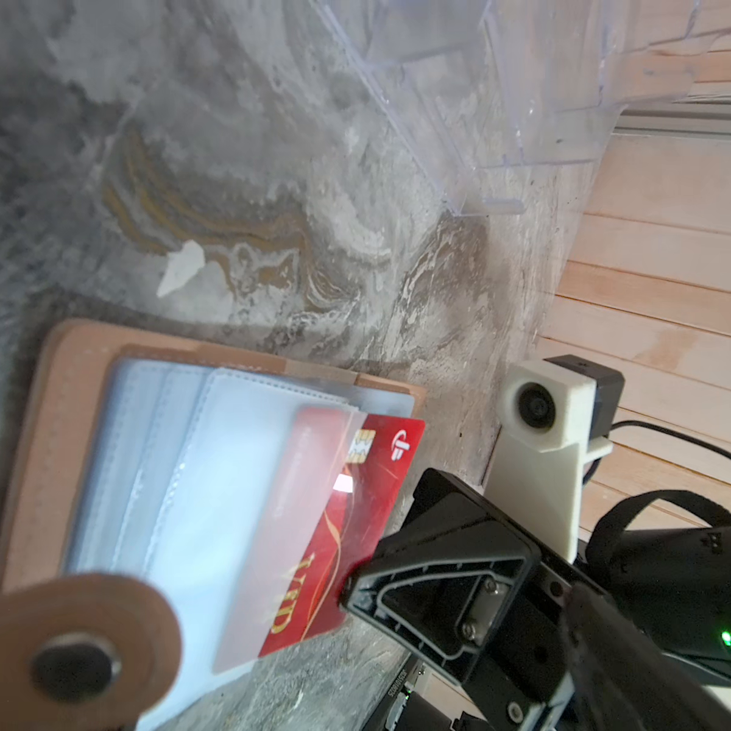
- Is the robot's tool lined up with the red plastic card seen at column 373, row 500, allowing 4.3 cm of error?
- yes
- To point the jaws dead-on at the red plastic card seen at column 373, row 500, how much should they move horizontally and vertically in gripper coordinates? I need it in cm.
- You'd move 0.8 cm right and 2.1 cm down.
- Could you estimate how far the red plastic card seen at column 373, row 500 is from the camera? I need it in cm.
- Roughly 15.6 cm from the viewpoint.
